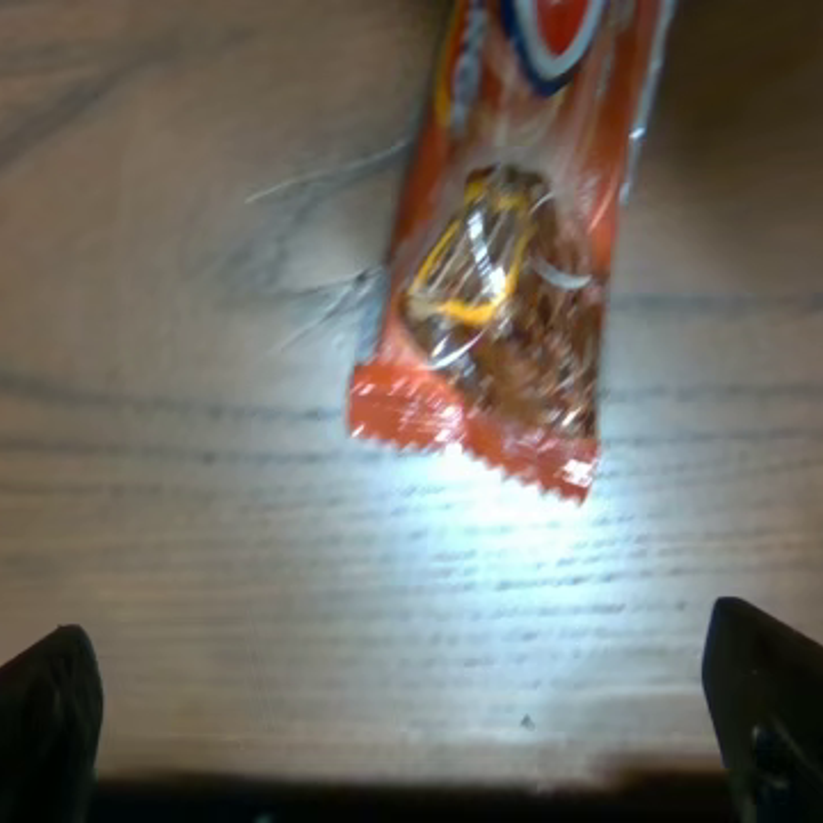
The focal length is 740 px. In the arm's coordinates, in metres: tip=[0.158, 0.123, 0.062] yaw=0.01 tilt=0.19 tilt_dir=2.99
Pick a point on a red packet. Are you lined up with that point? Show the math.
Red packet: pixel (474, 380)
Spot straight below the gripper: (442, 464)
Gap right in the image ~ 0.006 m
Gap up in the image ~ 0.020 m
Image right, in the arm's axes = (cos(yaw), sin(yaw)) = (cos(0.01), sin(0.01)) = (1.000, 0.010)
Image up, in the arm's axes = (-sin(yaw), cos(yaw)) = (-0.010, 1.000)
Move = gap right * image right + gap up * image up = 0.006 * (1.000, 0.010) + 0.020 * (-0.010, 1.000) = (0.006, 0.020) m
Target = tip + move = (0.158, 0.123) + (0.006, 0.020) = (0.164, 0.143) m
Length of the move = sqrt(0.006**2 + 0.020**2) = 0.021 m
Lined up (within 0.02 m)? 0.021 >= 0.02, so no
